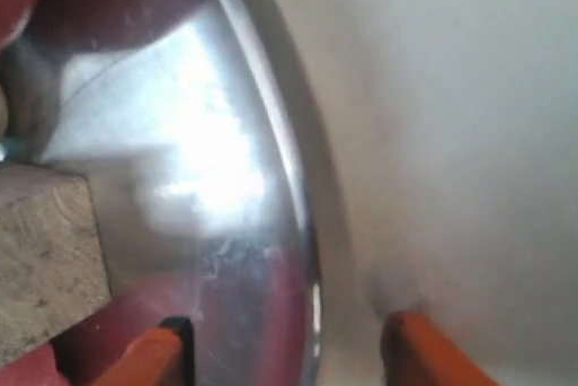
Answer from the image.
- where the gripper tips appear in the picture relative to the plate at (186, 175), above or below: below
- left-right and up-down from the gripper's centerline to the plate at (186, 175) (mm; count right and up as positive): -29, 28
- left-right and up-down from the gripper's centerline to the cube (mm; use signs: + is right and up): -80, 4
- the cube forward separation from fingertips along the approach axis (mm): 44
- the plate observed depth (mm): 151
